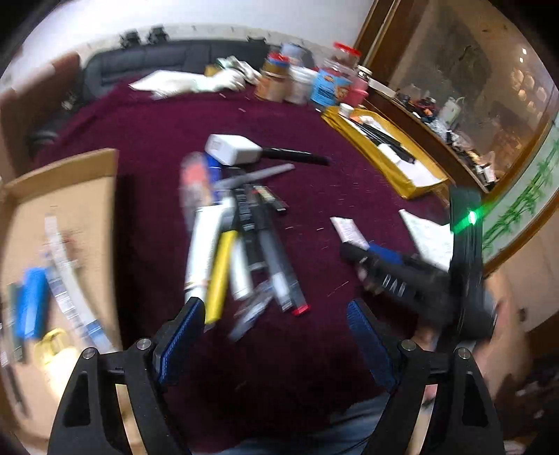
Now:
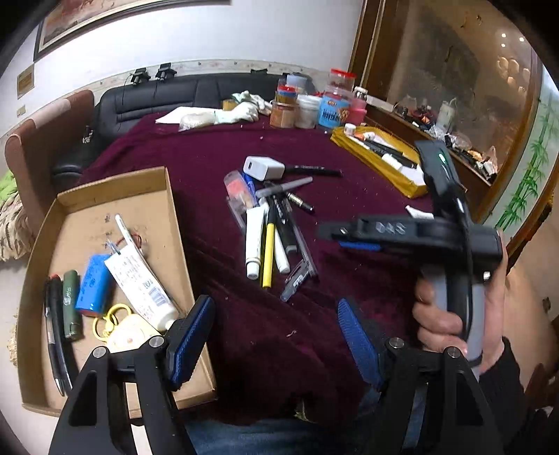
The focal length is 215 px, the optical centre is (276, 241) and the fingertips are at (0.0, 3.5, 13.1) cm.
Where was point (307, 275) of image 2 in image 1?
[268, 303]
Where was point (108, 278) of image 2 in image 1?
[47, 291]
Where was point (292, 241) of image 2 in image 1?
[256, 257]
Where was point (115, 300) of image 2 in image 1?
[53, 321]
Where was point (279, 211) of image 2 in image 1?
[244, 211]
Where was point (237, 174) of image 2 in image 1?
[200, 157]
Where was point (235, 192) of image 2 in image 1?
[191, 182]
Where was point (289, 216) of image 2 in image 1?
[257, 218]
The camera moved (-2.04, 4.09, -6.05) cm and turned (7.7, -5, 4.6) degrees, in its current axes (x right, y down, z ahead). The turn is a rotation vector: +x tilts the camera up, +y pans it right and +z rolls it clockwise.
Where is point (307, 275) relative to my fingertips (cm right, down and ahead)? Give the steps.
In image 1: (268, 303)
Lens distortion: small
Corrected for the turn = (268, 303) rotated by (-7.7, 5, -4.6) degrees = (293, 336)
Shift in y = 336 − 275 = 61 px
Pixels from centre = 336 − 241 = 95 px
Depth = (focal length × move down − pixels from centre × move ahead) ÷ shift = (215 × 4.09 − 95 × (-6.05)) ÷ 61 = (879.35 − (-574.75)) ÷ 61 = 1454.1 ÷ 61 = 23.8 cm
Right of the camera ≈ 3.5 cm
Down from the camera ≈ 3.9 cm
Offset = (right, down, depth) − fingertips = (3.5, 3.9, 23.8) − (0.0, 3.5, 13.1) = (3.5, 0.4, 10.7) cm
Between the fingers? no
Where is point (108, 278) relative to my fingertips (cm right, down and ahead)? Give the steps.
In image 1: (47, 291)
Lens distortion: too large to triangulate
Estimated depth ≈ 16.5 cm
Right of the camera ≈ -16.8 cm
Down from the camera ≈ 3.7 cm
Offset = (right, down, depth) − fingertips = (-16.8, 3.7, 16.5) − (0.0, 3.5, 13.1) = (-16.8, 0.2, 3.4) cm
Between the fingers? no
